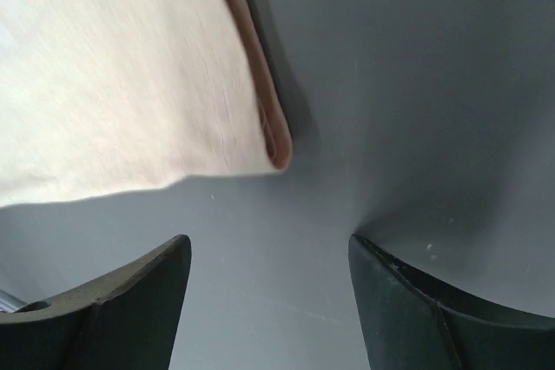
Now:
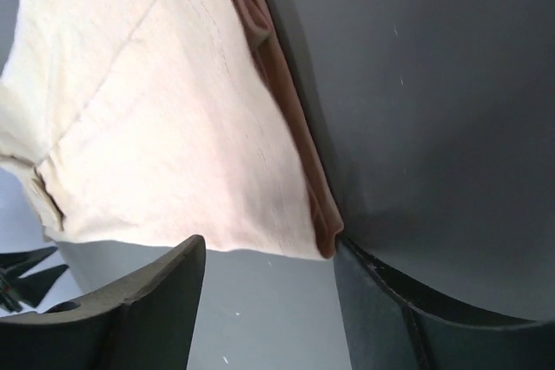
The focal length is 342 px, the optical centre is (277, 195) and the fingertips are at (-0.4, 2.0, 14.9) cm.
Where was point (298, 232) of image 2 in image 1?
[246, 142]
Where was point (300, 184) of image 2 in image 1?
[248, 88]
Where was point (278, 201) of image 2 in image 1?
[222, 111]
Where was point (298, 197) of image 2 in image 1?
[245, 103]
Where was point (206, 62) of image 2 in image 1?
out of view
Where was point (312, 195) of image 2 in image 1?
[259, 103]
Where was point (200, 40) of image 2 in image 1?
out of view
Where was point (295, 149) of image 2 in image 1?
[241, 47]
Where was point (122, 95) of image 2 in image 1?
[24, 9]
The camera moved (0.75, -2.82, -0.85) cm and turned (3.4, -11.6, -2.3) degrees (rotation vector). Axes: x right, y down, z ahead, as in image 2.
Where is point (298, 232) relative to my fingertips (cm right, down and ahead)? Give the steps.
In image 1: (246, 142)
Lens distortion: small
Without the rotation = (246, 142) rotated by (-3.4, 11.6, 2.3) degrees = (317, 163)
Shift in y = 163 - 232 = -69 px
Pixels from centre = 163 - 195 = -32 px
Depth = (focal length · move down - pixels from centre · move ahead) / shift = (342 · (-2.82) - (-32) · (-0.85)) / (-69) = (-964.44 - 27.2) / (-69) = -991.64 / (-69) = 14.4 cm
Right of the camera = (x - centre x) · depth / focal length = (298 - 277) · 14.4 / 342 = 0.9 cm
Down from the camera = (y - centre y) · depth / focal length = (232 - 195) · 14.4 / 342 = 1.6 cm
From the fingertips = (right, down, depth) - fingertips = (0.9, 1.6, 14.4) - (-0.4, 2.0, 14.9) = (1.3, -0.4, -0.5) cm
Between the fingers? yes
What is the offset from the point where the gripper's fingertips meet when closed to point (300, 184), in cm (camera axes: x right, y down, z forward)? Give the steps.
In image 1: (248, 88)
Lens distortion: small
Without the rotation = (248, 88) rotated by (-3.4, 11.6, 2.3) degrees = (321, 110)
Shift in y = 110 - 184 = -74 px
Pixels from centre = 110 - 195 = -85 px
Depth = (focal length · move down - pixels from centre · move ahead) / shift = (342 · (-2.82) - (-85) · (-0.85)) / (-74) = (-964.44 - 72.25) / (-74) = -1036.69 / (-74) = 14.0 cm
Right of the camera = (x - centre x) · depth / focal length = (300 - 277) · 14.0 / 342 = 0.9 cm
Down from the camera = (y - centre y) · depth / focal length = (184 - 195) · 14.0 / 342 = -0.5 cm
From the fingertips = (right, down, depth) - fingertips = (0.9, -0.5, 14.0) - (-0.4, 2.0, 14.9) = (1.3, -2.5, -0.9) cm
Between the fingers? no
